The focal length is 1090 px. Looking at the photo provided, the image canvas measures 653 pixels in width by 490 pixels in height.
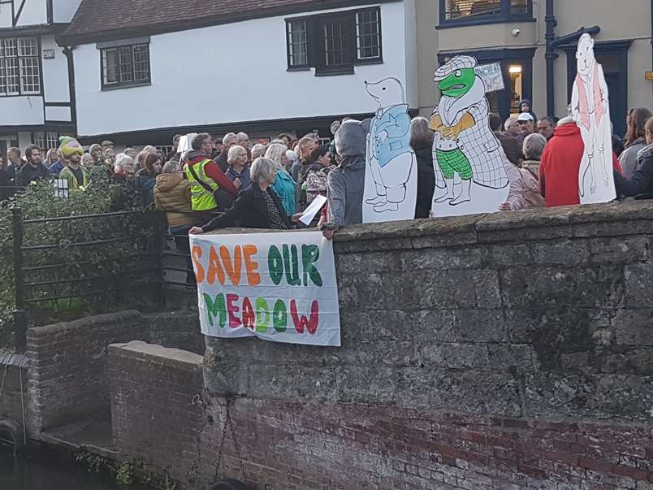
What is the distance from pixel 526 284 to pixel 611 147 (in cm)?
125

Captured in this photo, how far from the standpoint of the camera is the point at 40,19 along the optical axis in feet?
96.5

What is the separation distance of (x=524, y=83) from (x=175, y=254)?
35.8ft

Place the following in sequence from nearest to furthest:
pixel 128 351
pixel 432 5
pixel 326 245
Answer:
pixel 326 245 < pixel 128 351 < pixel 432 5

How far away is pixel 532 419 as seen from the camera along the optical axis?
7593 mm

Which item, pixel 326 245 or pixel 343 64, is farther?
pixel 343 64

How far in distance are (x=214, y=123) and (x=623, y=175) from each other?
58.3 feet

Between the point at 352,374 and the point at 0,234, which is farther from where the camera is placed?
the point at 0,234

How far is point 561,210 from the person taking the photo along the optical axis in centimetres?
722

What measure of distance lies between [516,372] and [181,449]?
382 centimetres

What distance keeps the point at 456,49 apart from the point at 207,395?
13819 millimetres

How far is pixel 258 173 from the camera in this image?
9.95 metres

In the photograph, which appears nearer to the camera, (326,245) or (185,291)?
(326,245)

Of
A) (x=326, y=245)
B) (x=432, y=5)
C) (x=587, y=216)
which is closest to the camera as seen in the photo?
(x=587, y=216)

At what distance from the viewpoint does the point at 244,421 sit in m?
9.58

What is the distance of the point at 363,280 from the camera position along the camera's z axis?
27.7 ft

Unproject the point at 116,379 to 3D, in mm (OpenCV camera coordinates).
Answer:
(-2080, 1332, 10797)

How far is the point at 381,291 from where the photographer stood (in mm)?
8324

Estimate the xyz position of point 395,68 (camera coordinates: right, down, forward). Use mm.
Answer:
(1410, -3623, 22671)

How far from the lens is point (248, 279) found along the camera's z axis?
9301 millimetres

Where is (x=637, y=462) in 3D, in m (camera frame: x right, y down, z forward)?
(1.88, 1.32, 7.14)

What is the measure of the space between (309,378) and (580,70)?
318cm

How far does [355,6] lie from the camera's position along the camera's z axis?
75.9 ft
